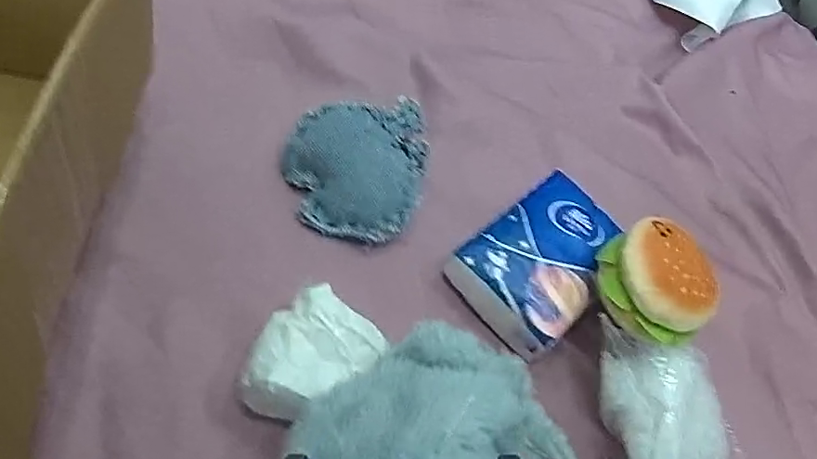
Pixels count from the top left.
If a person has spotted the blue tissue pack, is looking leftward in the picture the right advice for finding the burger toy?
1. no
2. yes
1

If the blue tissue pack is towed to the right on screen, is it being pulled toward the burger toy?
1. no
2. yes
2

